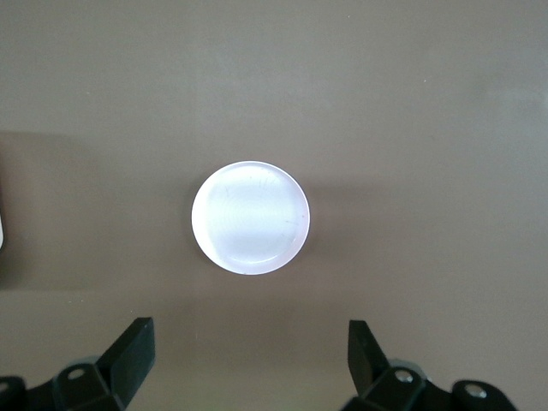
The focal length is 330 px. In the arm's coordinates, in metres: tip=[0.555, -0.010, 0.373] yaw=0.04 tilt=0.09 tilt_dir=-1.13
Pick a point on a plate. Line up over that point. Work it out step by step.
Plate: pixel (250, 209)
Where the gripper would land: (258, 199)
Offset right in the picture ≈ -0.014 m
Offset up in the picture ≈ -0.016 m
Picture right, in the arm's axes = (cos(yaw), sin(yaw)) = (cos(0.04), sin(0.04)) = (0.999, 0.040)
Picture up, in the arm's axes = (-sin(yaw), cos(yaw)) = (-0.040, 0.999)
Move = offset right × picture right + offset up × picture up = -0.014 × (0.999, 0.040) + (-0.016) × (-0.040, 0.999) = (-0.013, -0.017) m
Goal = tip + move = (0.555, -0.010) + (-0.013, -0.017) = (0.542, -0.027) m
Length of the move = √((-0.013)² + (-0.017)²) = 0.021 m
Lined up before the move (within 0.02 m)? 0.021 ≥ 0.02, so no
